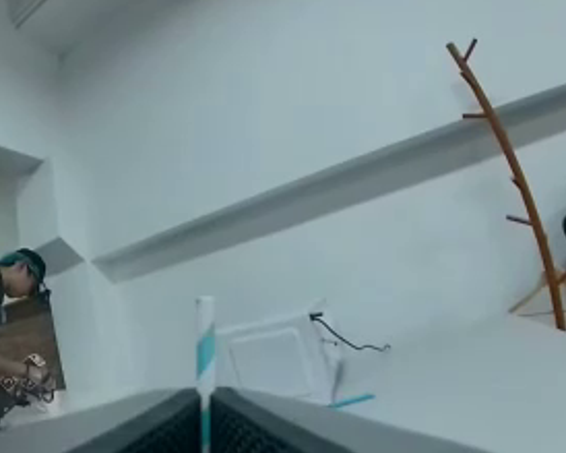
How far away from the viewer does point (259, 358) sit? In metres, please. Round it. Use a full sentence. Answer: Point (259, 358) sits 0.8 m from the camera.
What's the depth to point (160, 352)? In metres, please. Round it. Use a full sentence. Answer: The z-distance from the camera to point (160, 352) is 1.5 m.
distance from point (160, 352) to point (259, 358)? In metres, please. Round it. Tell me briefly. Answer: Straight-line distance, point (160, 352) to point (259, 358): 1.0 m.
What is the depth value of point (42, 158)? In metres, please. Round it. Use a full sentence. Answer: The z-distance from the camera to point (42, 158) is 1.4 m.
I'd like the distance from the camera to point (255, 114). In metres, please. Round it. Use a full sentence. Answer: From the look of it, point (255, 114) is 1.3 m from the camera.
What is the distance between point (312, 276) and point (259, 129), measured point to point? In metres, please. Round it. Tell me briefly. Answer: Straight-line distance, point (312, 276) to point (259, 129): 0.7 m.
